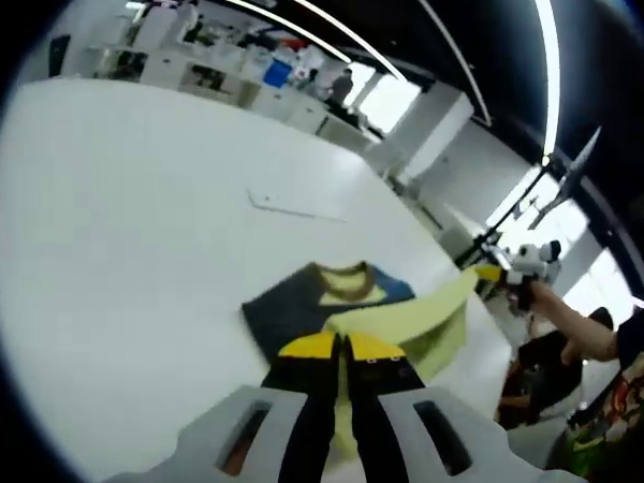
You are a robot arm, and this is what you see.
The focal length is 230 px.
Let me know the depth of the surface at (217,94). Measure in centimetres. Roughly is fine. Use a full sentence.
Looking through the camera, the surface at (217,94) is about 311 centimetres away.
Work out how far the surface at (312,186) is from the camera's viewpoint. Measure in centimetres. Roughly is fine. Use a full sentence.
The camera sees the surface at (312,186) at a depth of 57 centimetres.
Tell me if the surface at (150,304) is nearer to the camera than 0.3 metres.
Yes.
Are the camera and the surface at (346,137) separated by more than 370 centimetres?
No.
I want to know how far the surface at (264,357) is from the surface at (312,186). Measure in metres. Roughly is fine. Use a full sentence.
The Euclidean distance from the surface at (264,357) to the surface at (312,186) measures 0.45 metres.
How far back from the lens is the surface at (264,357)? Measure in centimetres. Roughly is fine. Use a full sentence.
The estimated depth of the surface at (264,357) from the camera is 21 centimetres.
